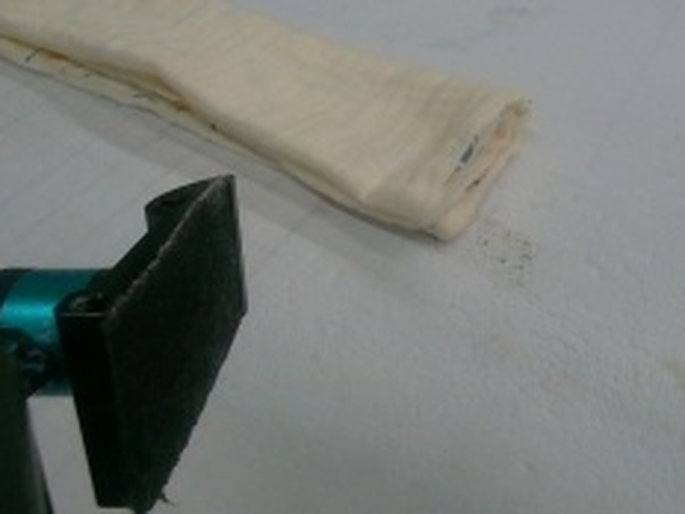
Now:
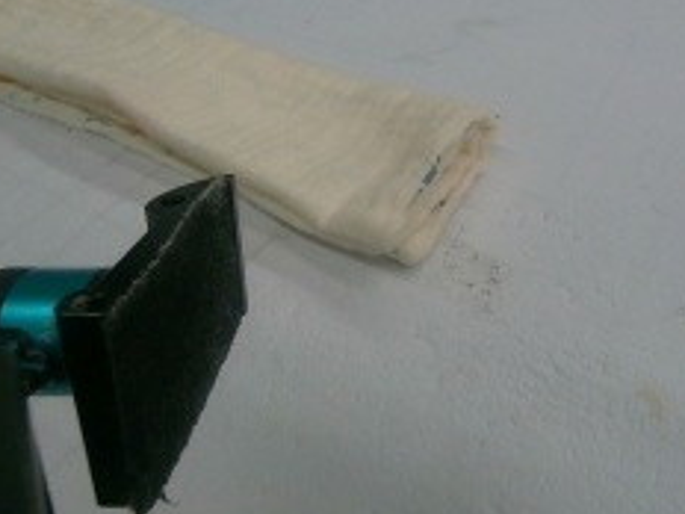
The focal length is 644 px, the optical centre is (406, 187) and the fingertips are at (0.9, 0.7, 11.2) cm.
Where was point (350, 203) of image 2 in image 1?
[390, 179]
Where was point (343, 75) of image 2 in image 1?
[382, 58]
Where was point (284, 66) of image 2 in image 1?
[325, 48]
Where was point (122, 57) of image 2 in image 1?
[170, 36]
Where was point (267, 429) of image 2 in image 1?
[310, 388]
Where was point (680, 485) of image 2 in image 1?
out of view
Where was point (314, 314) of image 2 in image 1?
[353, 283]
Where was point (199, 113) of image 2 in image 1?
[244, 91]
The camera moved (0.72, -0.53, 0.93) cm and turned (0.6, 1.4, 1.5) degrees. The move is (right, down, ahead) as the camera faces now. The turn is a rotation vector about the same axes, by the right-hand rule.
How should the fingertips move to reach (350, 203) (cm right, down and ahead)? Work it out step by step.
Match in image 1: (390, 179)
Lens distortion: small
Without the rotation = (390, 179) rotated by (-0.6, -1.4, -1.5) degrees = (374, 186)
Shift in x = 374 − 350 = 24 px
Pixels from centre = 374 − 406 = -32 px
Depth = (focal length × move right − pixels from centre × move ahead) / shift = (644 × 0.72 − (-32) × 0.93) / 24 = (463.68 − (-29.76)) / 24 = 493.44 / 24 = 20.6 cm
Right of the camera = (x − centre x) × depth / focal length = (350 − 406) × 20.6 / 644 = -1.8 cm
Down from the camera = (y − centre y) × depth / focal length = (203 − 187) × 20.6 / 644 = 0.5 cm
Offset = (right, down, depth) − fingertips = (-1.8, 0.5, 20.6) − (0.9, 0.7, 11.2) = (-2.7, -0.2, 9.4) cm
Between the fingers? no
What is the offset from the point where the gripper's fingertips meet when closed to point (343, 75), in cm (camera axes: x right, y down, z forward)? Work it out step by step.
Match in image 1: (382, 58)
Lens distortion: small
Without the rotation = (382, 58) rotated by (-0.6, -1.4, -1.5) degrees = (363, 66)
Shift in x = 363 − 343 = 20 px
Pixels from centre = 363 − 406 = -43 px
Depth = (focal length × move right − pixels from centre × move ahead) / shift = (644 × 0.72 − (-43) × 0.93) / 20 = (463.68 − (-39.99)) / 20 = 503.67 / 20 = 25.2 cm
Right of the camera = (x − centre x) × depth / focal length = (343 − 406) × 25.2 / 644 = -2.5 cm
Down from the camera = (y − centre y) × depth / focal length = (75 − 187) × 25.2 / 644 = -4.4 cm
Offset = (right, down, depth) − fingertips = (-2.5, -4.4, 25.2) − (0.9, 0.7, 11.2) = (-3.4, -5.1, 14.0) cm
Between the fingers? no
